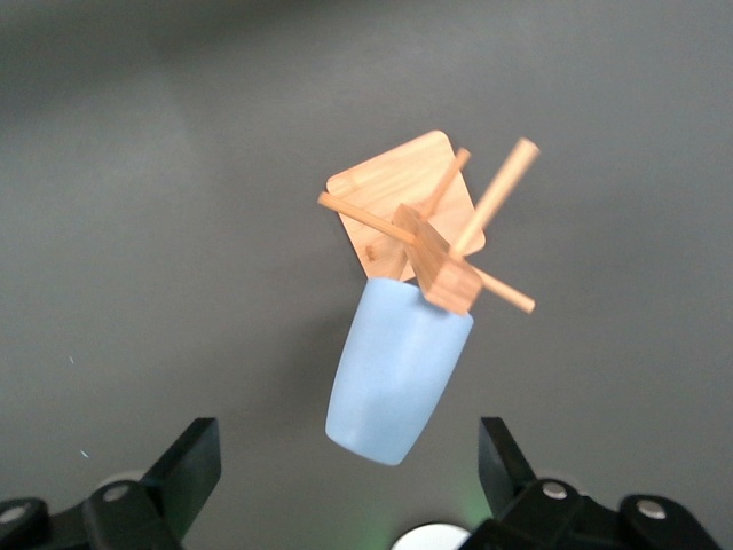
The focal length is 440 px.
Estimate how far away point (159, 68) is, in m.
0.530
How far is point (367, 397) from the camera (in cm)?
26.7
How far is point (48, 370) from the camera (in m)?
0.622
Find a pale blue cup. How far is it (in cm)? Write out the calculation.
Location: (406, 343)
Edge pixels: (343, 352), (441, 393)
Size in pixels = √((441 - 343)² + (393 - 352)²) = 106 px
Real size ≈ 6.8 cm
Depth = focal length × real size / size in pixels = 440 × 6.8 / 106 = 28.2 cm
